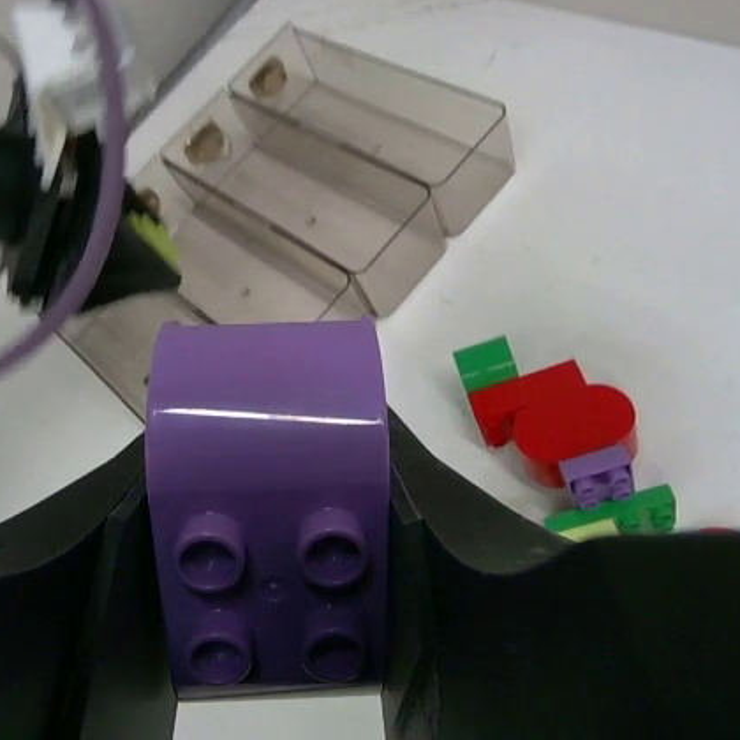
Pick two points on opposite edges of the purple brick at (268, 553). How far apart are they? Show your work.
Physical span ≈ 5.4 cm
Edge pixels: (264, 325), (271, 693)
Span in the image = sqrt((271 - 264)^2 + (693 - 325)^2) = 368 px
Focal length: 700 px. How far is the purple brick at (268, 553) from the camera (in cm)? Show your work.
Distance from the camera = focal length * physical span / span in the image = 700 * 5.4 / 368 = 10.3 cm
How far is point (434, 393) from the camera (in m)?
0.45
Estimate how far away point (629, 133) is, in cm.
48.8
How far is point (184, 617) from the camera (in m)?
0.10
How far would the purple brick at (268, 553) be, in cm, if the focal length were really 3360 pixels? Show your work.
Distance from the camera = focal length * physical span / span in the image = 3360 * 5.4 / 368 = 49.3 cm
